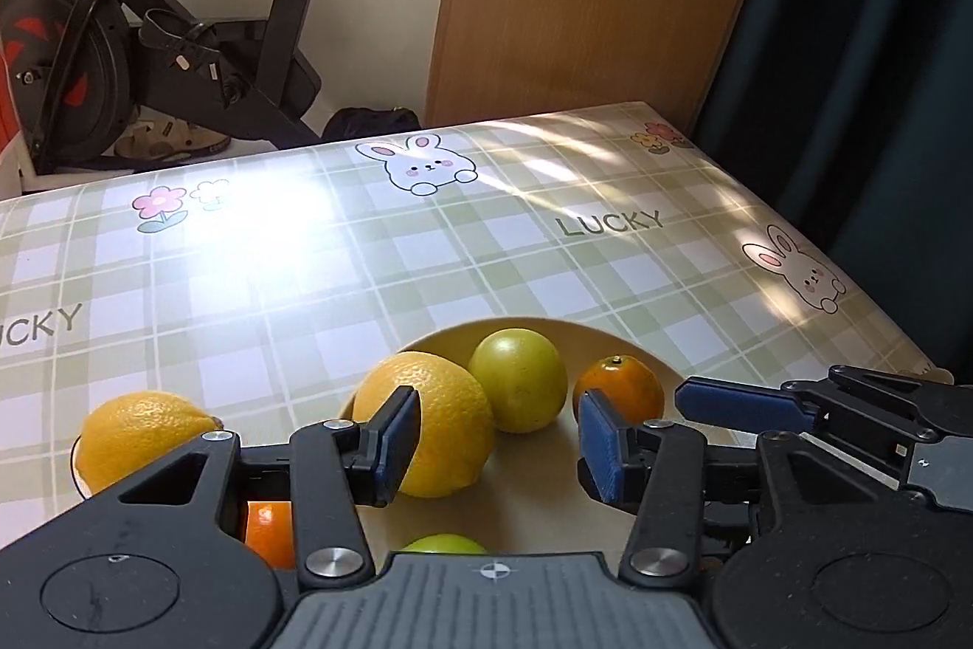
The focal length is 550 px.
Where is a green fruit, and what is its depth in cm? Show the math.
Location: (518, 379)
Edge pixels: (499, 330), (544, 426)
Span in pixels = √((544 - 499)² + (426 - 330)²) = 106 px
Physical span ≈ 4.7 cm
Distance = focal length · physical span / span in pixels = 550 · 4.7 / 106 = 24.4 cm
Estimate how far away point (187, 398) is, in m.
0.233
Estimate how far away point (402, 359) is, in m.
0.216
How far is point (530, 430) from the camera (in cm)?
23.6
